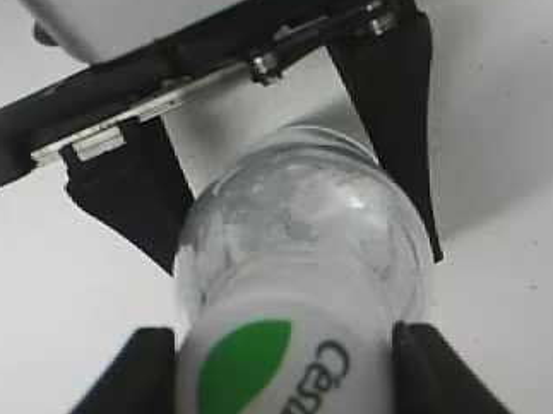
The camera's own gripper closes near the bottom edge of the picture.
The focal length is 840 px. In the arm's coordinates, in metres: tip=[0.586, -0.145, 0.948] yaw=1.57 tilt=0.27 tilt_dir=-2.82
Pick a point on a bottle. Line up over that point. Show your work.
Bottle: pixel (300, 226)
Going straight down, the gripper lands at: (287, 395)
Offset right in the image: about 0.000 m
Offset up in the image: about 0.019 m
Image right, in the arm's axes = (cos(yaw), sin(yaw)) = (cos(1.57), sin(1.57)) = (0.001, 1.000)
Image up, in the arm's axes = (-sin(yaw), cos(yaw)) = (-1.000, 0.001)
Move = offset right * image right + offset up * image up = 0.000 * (0.001, 1.000) + 0.019 * (-1.000, 0.001) = (-0.019, 0.000) m
New position = tip + move = (0.586, -0.145) + (-0.019, 0.000) = (0.567, -0.145) m
Distance to move = sqrt((-0.019)^2 + 0.000^2) = 0.019 m
Lined up before moving (within 0.02 m)? 0.019 < 0.02, so yes
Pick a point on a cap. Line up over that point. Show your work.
Cap: pixel (283, 408)
Going straight down, the gripper lands at: (287, 395)
Offset right in the image: about 0.000 m
Offset up in the image: about 0.004 m
Image right, in the arm's axes = (cos(yaw), sin(yaw)) = (cos(1.57), sin(1.57)) = (0.001, 1.000)
Image up, in the arm's axes = (-sin(yaw), cos(yaw)) = (-1.000, 0.001)
Move = offset right * image right + offset up * image up = 0.000 * (0.001, 1.000) + 0.004 * (-1.000, 0.001) = (-0.004, 0.000) m
New position = tip + move = (0.586, -0.145) + (-0.004, 0.000) = (0.582, -0.145) m
Distance to move = sqrt((-0.004)^2 + 0.000^2) = 0.004 m
Lined up before moving (within 0.02 m)? 0.004 < 0.02, so yes
